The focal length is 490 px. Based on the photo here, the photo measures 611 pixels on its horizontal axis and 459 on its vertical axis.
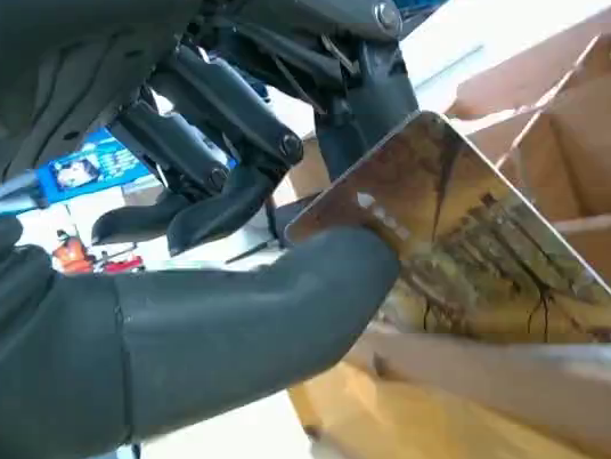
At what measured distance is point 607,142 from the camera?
0.17 meters

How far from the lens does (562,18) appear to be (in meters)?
0.48

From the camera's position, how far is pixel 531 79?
242mm

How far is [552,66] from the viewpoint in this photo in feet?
0.75

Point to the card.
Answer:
[469, 241]
